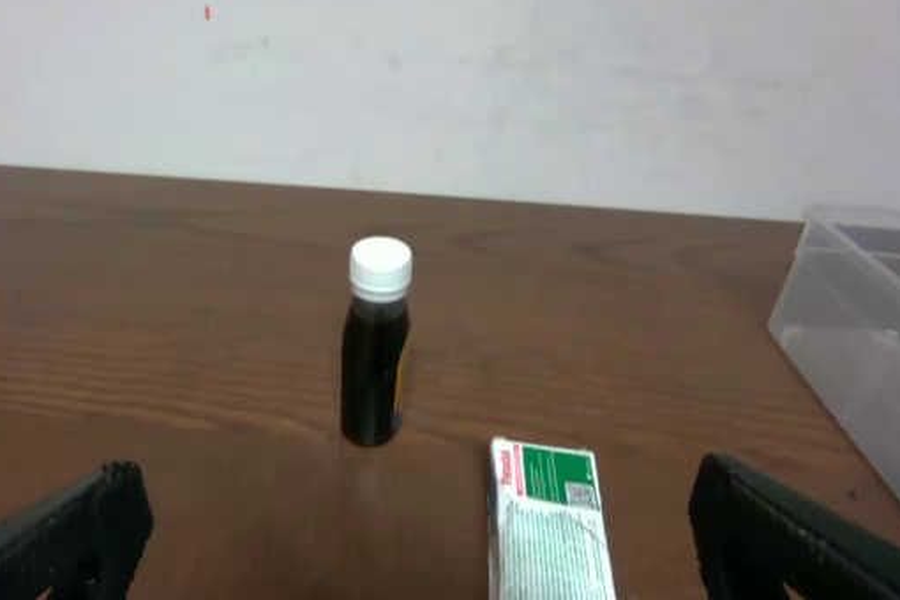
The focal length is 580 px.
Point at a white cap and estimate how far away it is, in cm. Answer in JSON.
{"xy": [380, 255], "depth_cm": 27.2}
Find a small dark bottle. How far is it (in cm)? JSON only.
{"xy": [376, 329], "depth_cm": 28.1}
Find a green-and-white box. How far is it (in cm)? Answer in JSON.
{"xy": [549, 555], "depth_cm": 23.4}
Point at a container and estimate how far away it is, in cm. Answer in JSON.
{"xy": [870, 309], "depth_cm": 33.8}
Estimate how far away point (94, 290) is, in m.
0.436
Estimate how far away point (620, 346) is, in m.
0.415
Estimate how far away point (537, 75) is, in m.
0.553
